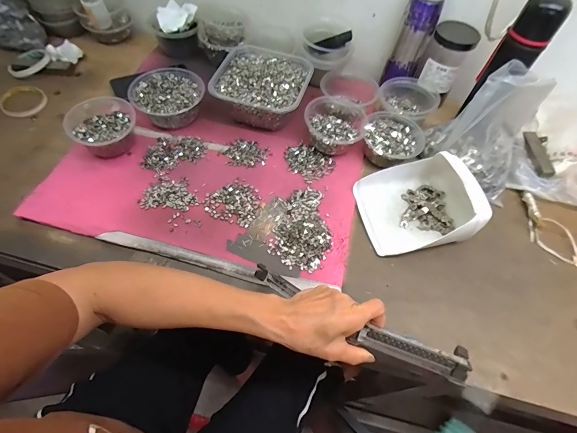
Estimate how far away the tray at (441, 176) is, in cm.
53.4
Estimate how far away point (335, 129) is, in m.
0.586
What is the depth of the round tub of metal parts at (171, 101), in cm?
63.0
